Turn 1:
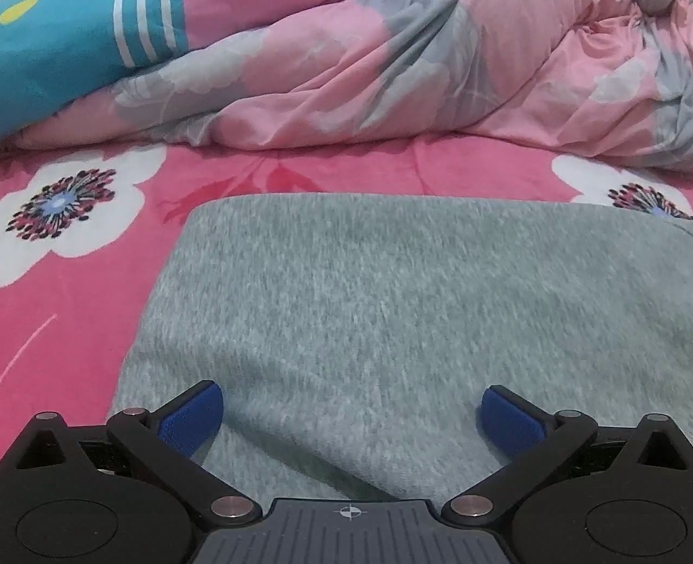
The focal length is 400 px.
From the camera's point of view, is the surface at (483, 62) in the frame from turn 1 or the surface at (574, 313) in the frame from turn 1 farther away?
the surface at (483, 62) in the frame from turn 1
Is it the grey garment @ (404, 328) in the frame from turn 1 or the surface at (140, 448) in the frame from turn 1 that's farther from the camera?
the grey garment @ (404, 328) in the frame from turn 1
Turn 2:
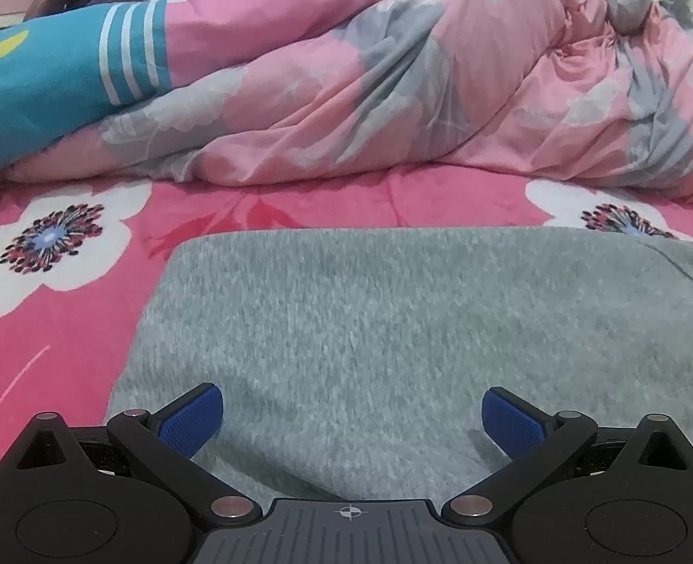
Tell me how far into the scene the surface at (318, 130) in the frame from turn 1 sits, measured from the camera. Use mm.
358mm
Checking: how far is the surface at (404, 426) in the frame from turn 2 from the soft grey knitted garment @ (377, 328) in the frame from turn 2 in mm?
59mm
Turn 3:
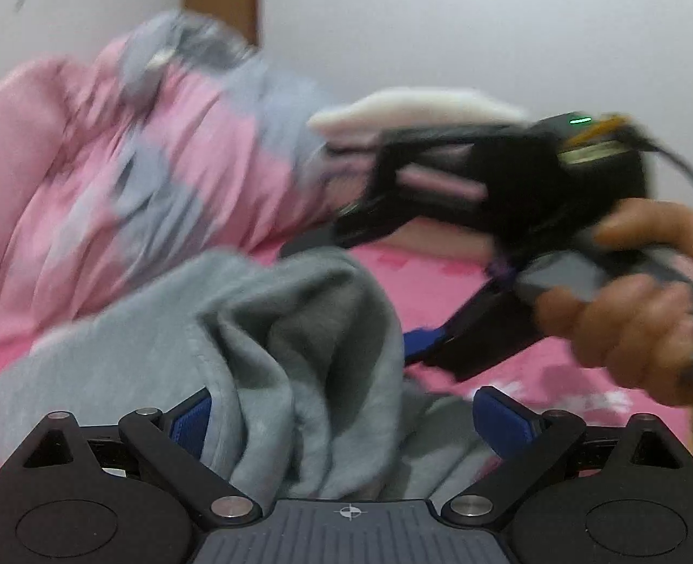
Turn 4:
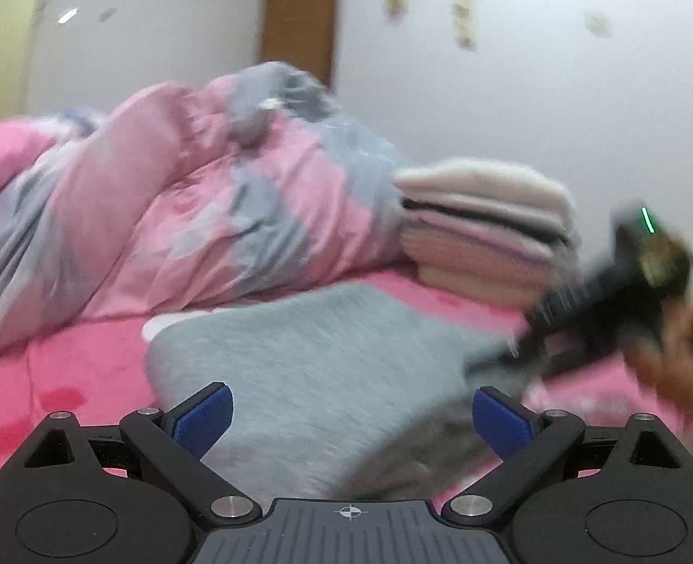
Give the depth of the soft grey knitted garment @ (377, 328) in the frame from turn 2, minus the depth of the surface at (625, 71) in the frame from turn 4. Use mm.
-856mm
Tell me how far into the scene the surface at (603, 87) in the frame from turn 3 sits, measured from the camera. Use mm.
1003mm
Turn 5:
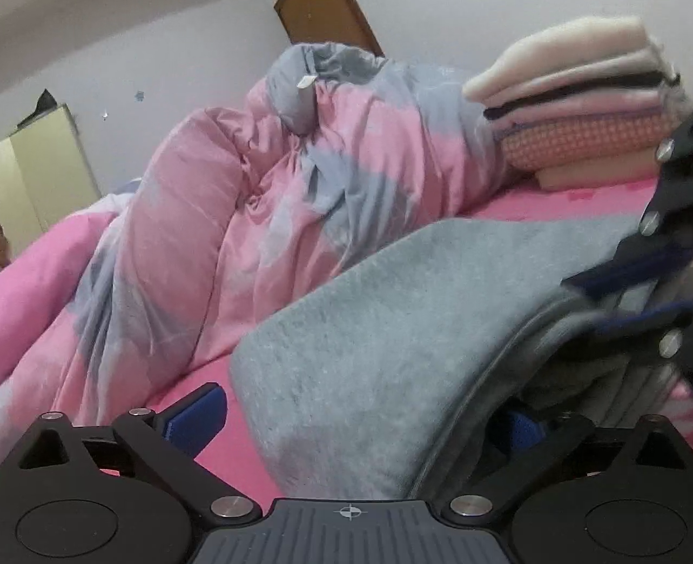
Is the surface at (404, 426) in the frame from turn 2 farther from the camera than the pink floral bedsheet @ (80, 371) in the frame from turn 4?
no
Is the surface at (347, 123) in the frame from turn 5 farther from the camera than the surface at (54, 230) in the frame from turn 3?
yes
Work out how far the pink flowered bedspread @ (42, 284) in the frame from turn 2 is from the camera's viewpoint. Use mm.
269mm
